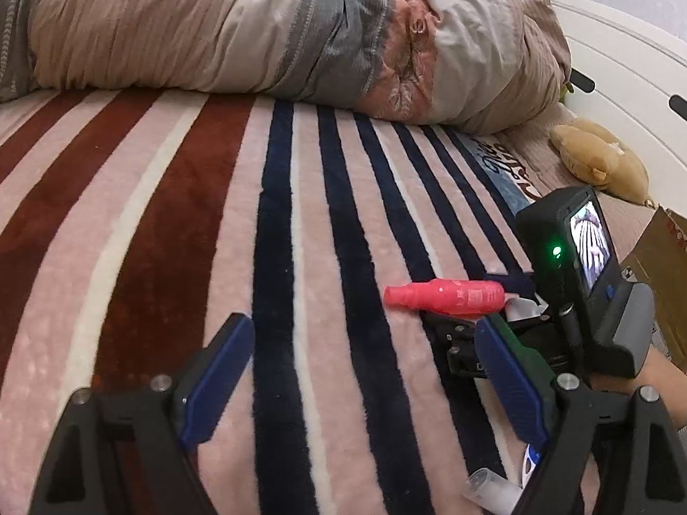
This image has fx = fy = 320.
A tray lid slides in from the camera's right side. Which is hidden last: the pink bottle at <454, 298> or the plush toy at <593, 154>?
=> the pink bottle
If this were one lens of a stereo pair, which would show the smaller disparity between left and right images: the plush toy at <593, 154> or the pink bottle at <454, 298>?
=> the plush toy
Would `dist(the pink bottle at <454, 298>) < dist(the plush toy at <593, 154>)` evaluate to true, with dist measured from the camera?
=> yes
